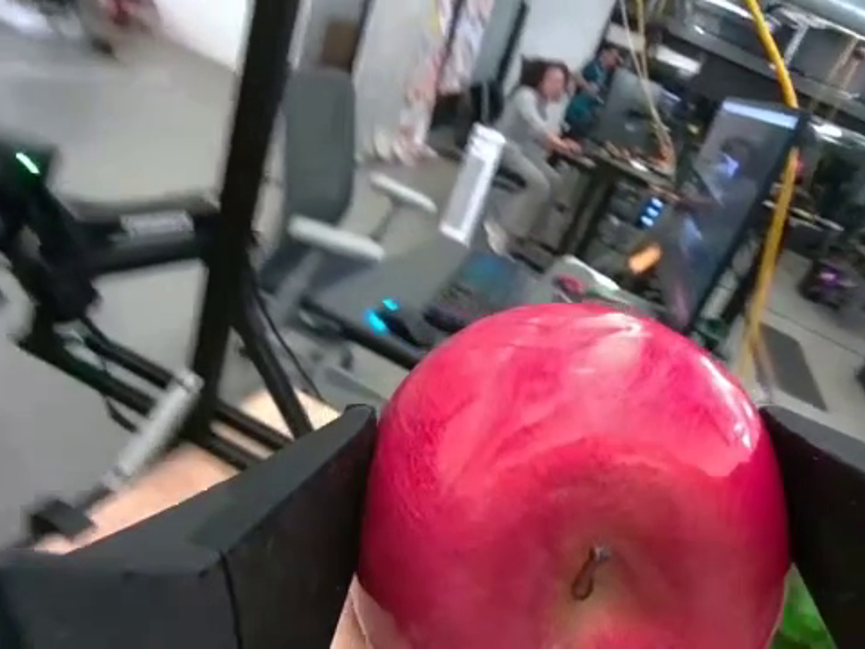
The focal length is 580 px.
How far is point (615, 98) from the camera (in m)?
3.702
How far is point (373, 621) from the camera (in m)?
0.087
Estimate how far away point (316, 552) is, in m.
0.078
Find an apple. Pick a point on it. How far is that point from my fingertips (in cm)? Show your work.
Where the fingertips would meet: pixel (575, 427), depth ~ 10.9 cm
Apple: pixel (568, 473), depth ~ 8.0 cm
Forward = object depth - fingertip depth = 8.0 - 10.9 = -2.9 cm
Right of the fingertips ~ -0.4 cm
Down from the fingertips ~ 0.2 cm
Straight-line distance = sqrt(forward**2 + right**2 + down**2) = sqrt((-2.9)**2 + (-0.4)**2 + 0.2**2) = 2.9 cm
